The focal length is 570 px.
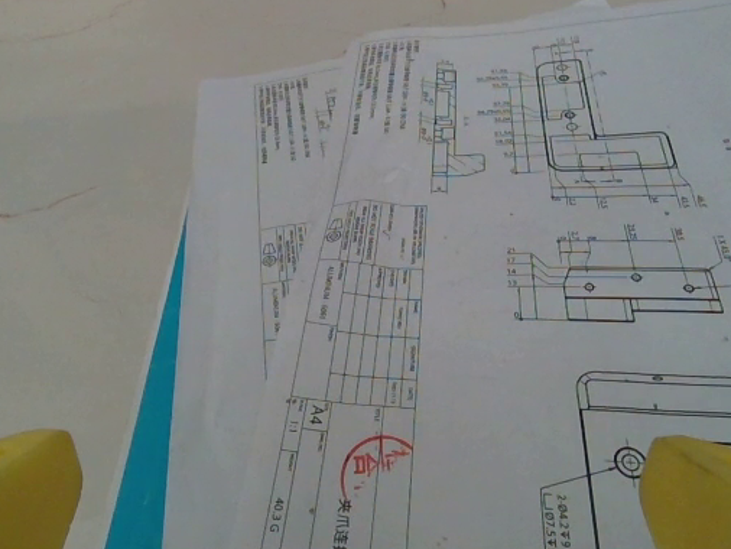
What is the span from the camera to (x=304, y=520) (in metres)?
0.158

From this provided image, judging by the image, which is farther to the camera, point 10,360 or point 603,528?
point 10,360

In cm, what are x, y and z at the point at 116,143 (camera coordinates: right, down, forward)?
(-12.5, -6.6, 27.9)

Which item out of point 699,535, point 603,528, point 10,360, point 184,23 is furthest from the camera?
point 184,23

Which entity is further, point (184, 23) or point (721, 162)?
point (184, 23)

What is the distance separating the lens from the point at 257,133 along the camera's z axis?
10.52 inches

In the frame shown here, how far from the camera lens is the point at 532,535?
0.487 ft

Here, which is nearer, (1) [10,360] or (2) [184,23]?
(1) [10,360]

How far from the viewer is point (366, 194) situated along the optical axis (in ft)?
0.762

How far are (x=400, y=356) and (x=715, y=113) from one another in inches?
6.64

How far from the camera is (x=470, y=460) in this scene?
16.2cm

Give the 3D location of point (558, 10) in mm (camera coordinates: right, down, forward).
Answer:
(101, -139, 295)

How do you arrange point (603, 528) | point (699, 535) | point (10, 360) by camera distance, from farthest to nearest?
point (10, 360), point (603, 528), point (699, 535)

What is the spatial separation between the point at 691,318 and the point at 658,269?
0.80 inches

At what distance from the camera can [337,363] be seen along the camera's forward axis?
0.187 meters

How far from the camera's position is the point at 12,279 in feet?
0.756

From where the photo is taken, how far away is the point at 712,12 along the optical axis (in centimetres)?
27.6

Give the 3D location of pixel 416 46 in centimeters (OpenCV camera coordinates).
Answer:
(2.7, -11.9, 29.3)

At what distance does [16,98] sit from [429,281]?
0.277 m

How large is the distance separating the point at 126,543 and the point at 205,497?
0.025 meters

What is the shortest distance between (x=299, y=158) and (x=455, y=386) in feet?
0.420

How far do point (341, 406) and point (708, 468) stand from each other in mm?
113

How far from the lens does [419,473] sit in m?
0.162
